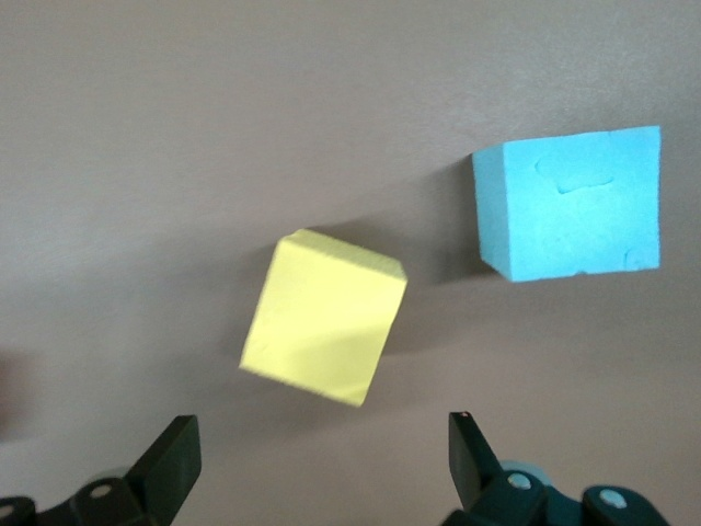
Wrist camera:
Quick one: left or right to line the gripper up with the blue block at (567,205)? Right.
Would the fingertips overshoot the level of the blue block at (567,205) were the gripper moved 0.85cm forward along its axis? No.
Hey, if I want the gripper to keep clear of the blue block at (567,205), should it head down or up in the picture? Down.
State whether the blue block at (567,205) lies to the right or left of the yellow block at (332,293) as seen in the image. Right.
Toward the yellow block at (332,293), does the blue block at (567,205) need to move up or down in the image? Down.
